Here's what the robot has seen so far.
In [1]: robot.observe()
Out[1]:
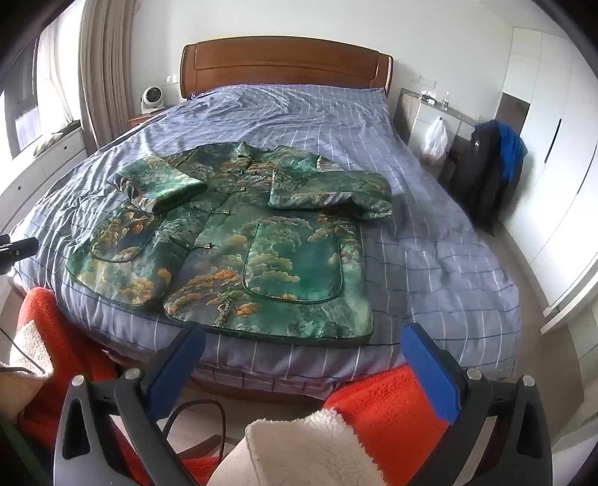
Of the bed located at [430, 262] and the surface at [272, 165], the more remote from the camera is the surface at [272, 165].
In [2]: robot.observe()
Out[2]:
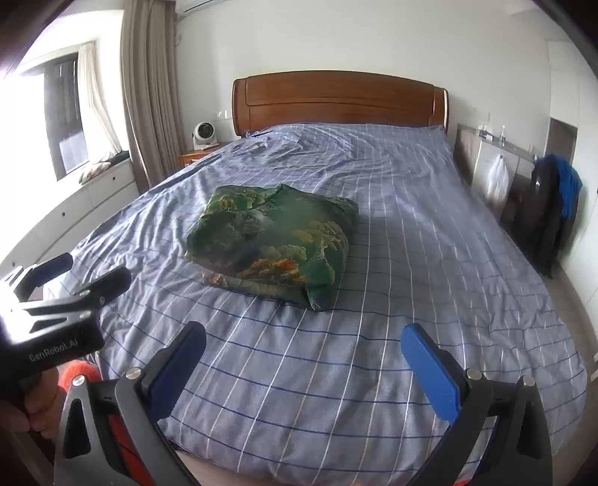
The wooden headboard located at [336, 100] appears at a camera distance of 59.3 in.
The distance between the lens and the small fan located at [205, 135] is 71.7 in.
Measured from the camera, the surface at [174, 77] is 60.9 in away.
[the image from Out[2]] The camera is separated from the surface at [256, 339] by 13.0 in.
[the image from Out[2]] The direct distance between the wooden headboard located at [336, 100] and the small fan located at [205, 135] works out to 47.8 in.
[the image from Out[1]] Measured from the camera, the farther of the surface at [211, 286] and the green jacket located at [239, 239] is the green jacket located at [239, 239].
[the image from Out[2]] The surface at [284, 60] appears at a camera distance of 56.2 in.
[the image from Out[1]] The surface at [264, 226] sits 14.9 in from the camera.
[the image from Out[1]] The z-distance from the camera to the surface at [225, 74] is 55.7 in.
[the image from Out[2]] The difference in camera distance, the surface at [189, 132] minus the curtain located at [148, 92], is 23.6 in.
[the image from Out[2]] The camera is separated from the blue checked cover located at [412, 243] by 20.8 in.
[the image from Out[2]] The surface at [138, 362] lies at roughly 11.3 in from the camera.
